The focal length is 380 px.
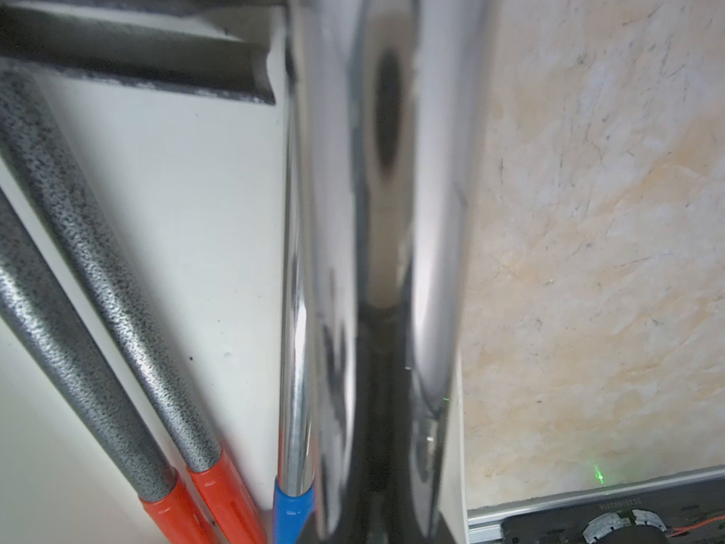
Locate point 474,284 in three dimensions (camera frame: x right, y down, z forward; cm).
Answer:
(6.5, 0.8, 21.8)

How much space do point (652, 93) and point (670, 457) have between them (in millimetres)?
269

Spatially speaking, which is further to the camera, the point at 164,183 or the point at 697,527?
the point at 697,527

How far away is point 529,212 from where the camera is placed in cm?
19.9

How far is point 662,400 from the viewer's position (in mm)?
260

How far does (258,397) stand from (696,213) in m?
0.270

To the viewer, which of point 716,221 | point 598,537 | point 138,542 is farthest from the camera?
point 598,537

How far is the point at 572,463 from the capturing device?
0.292 m

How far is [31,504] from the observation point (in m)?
0.211

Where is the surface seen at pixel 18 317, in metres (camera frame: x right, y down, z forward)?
(-0.113, 0.014, 0.131)

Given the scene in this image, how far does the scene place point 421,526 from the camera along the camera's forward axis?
6.8 centimetres

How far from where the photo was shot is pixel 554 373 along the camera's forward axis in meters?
0.250

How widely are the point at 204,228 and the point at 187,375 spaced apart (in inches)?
3.64

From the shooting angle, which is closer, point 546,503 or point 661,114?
point 661,114

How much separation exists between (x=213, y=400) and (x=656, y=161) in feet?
0.913

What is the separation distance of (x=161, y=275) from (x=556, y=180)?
8.13 inches

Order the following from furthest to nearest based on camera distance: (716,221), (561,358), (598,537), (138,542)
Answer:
(598,537) > (138,542) > (561,358) > (716,221)

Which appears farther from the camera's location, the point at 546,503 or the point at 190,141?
the point at 546,503

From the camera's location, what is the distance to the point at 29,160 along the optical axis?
123 mm

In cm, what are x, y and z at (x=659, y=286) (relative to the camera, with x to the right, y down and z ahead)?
(17.5, 0.8, 21.9)

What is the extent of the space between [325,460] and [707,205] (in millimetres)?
236

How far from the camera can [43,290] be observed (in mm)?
133

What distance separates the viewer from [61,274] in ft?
0.484
